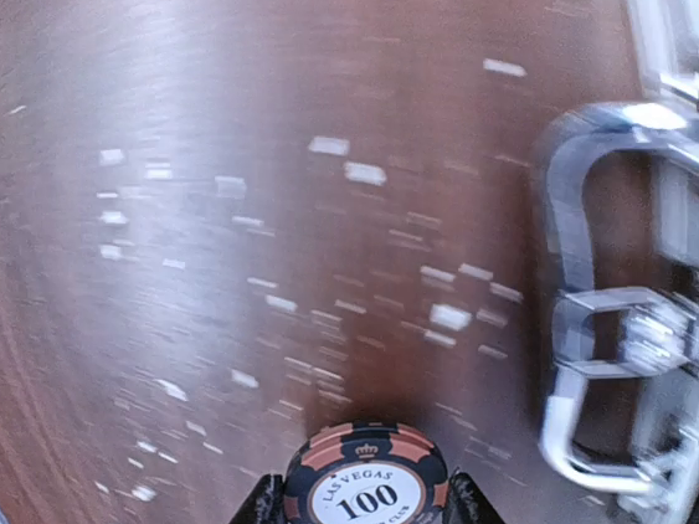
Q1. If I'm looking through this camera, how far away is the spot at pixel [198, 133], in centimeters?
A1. 9 centimeters from the camera.

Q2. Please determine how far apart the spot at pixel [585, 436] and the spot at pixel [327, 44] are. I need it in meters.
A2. I'd say 0.14 meters.

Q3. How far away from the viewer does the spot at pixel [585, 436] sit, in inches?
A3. About 4 inches.

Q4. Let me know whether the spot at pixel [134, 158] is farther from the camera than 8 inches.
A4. No

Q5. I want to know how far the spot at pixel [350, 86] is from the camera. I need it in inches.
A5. The depth is 4 inches.

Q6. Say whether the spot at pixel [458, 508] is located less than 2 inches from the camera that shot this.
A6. No

